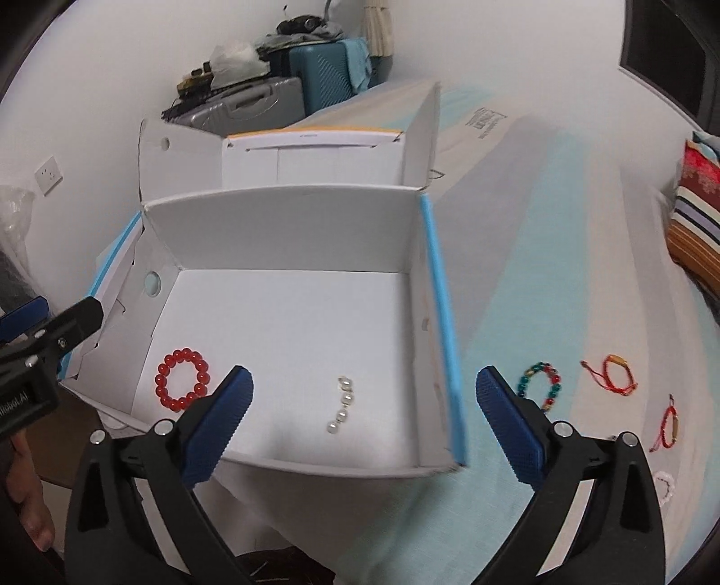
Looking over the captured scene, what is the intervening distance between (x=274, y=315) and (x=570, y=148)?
3.432ft

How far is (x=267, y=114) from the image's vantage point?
703 mm

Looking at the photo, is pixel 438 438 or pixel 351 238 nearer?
pixel 438 438

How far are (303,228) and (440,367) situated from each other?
20.3 centimetres

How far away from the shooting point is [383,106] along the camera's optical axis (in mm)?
768

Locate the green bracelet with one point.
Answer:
(542, 383)

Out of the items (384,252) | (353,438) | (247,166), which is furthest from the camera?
(247,166)

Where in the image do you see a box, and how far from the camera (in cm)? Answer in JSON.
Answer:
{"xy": [443, 324], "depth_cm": 16.6}

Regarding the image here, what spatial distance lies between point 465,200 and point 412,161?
0.536ft

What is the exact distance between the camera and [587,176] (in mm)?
584

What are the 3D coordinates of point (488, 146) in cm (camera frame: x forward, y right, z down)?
(64.5, 33.9, -41.3)

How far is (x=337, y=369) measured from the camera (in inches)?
10.36

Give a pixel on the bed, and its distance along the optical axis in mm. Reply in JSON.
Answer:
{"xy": [562, 278], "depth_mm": 347}

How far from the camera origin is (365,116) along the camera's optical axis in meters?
0.72

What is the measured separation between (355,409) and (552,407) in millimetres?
210

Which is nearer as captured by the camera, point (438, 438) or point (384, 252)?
point (438, 438)

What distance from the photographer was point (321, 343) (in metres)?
0.28

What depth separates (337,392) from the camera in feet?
0.82

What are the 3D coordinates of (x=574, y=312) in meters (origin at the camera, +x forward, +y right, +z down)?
(0.306, 0.286, 0.027)

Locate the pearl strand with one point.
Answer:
(341, 412)

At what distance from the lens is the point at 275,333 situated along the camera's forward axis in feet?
0.94
